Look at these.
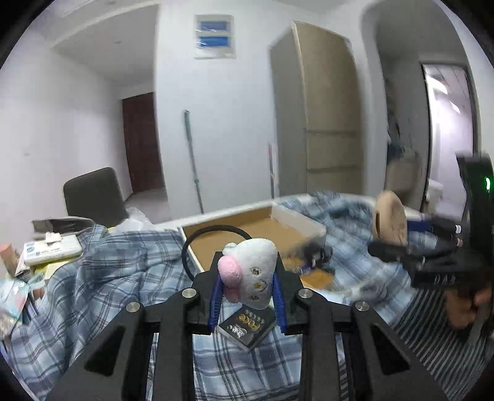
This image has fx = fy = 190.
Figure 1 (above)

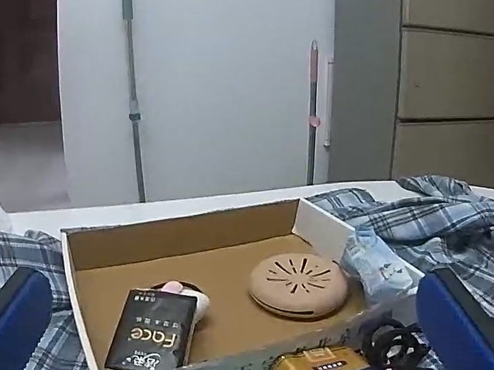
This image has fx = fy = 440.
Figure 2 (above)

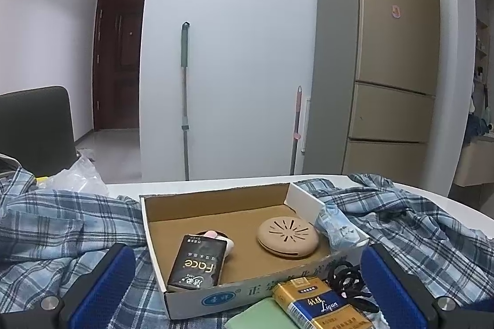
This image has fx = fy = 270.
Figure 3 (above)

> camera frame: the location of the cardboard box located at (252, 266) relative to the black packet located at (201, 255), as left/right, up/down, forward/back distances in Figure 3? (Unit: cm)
right: 5.3 centimetres, down: 2.6 centimetres, forward: 4.3 centimetres
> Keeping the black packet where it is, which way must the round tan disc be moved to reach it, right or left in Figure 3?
left
